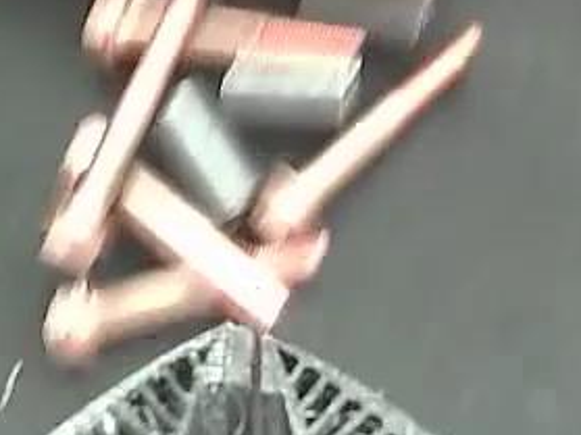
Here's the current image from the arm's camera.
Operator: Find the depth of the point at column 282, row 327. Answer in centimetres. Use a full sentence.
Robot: By my estimate, the point at column 282, row 327 is 26.3 cm from the camera.
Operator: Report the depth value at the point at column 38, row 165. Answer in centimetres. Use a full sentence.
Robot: The depth of the point at column 38, row 165 is 27.4 cm.
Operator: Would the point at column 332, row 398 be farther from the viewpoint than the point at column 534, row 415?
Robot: no
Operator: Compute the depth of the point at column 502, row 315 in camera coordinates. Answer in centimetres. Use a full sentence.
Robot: Seen from the camera, the point at column 502, row 315 lies at a depth of 25.9 cm.
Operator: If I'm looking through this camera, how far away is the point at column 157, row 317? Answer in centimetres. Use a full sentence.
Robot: The estimated depth of the point at column 157, row 317 from the camera is 26.5 cm.
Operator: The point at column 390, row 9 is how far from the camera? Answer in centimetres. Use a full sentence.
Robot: Along the camera's viewing axis, the point at column 390, row 9 is 26.8 cm out.
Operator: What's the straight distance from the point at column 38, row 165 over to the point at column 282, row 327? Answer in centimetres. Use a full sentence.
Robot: The point at column 38, row 165 and the point at column 282, row 327 sit about 8.5 cm from each other.
